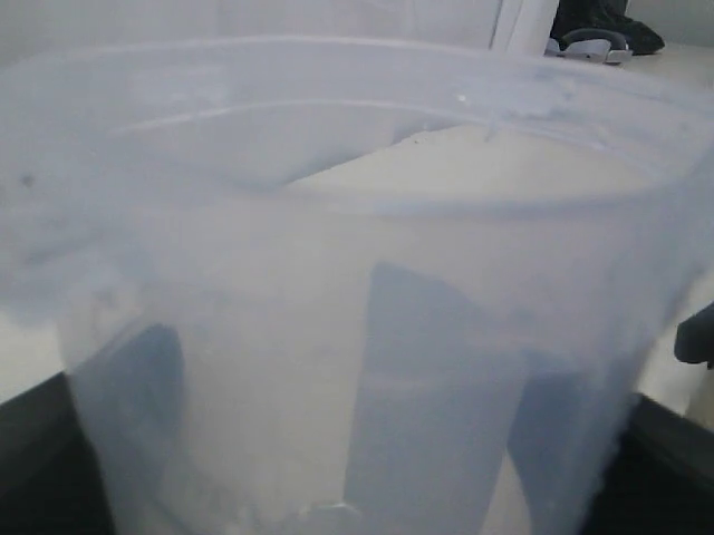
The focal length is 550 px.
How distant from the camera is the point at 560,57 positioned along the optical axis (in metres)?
1.067

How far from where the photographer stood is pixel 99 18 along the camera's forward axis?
31.8cm

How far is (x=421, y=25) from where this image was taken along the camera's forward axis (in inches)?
22.34

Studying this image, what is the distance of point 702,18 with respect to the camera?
1.776 meters

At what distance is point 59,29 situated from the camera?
11.94 inches

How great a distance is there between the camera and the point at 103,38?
1.060 ft

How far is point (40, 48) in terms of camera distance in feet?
0.982

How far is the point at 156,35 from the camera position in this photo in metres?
0.350
